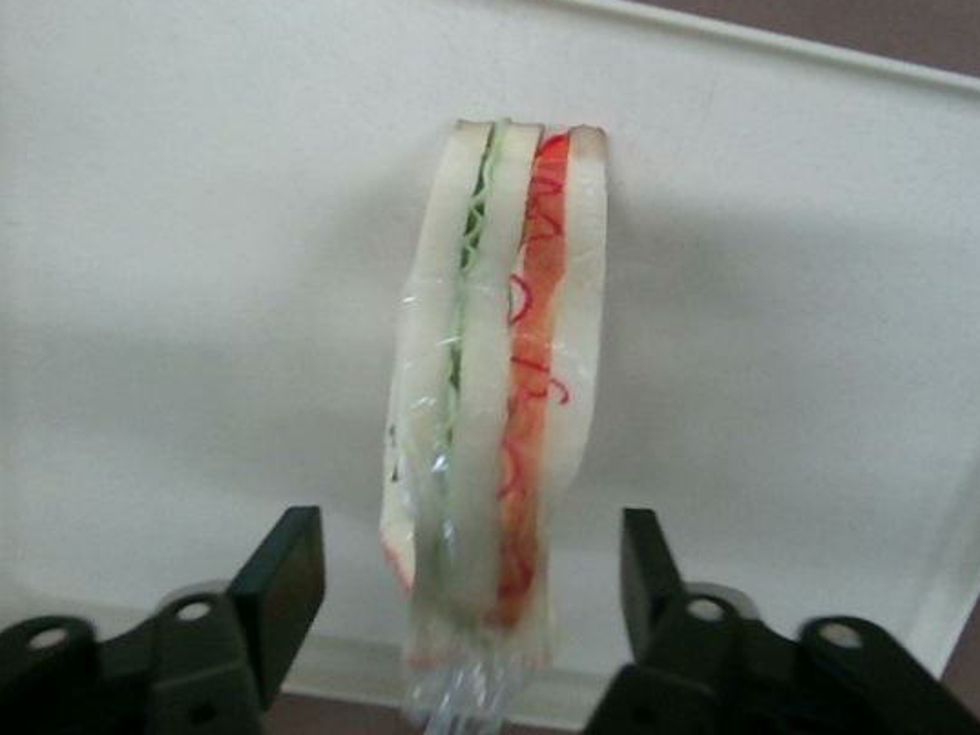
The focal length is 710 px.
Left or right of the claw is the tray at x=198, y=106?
Left
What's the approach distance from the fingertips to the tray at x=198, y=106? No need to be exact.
0.07 m
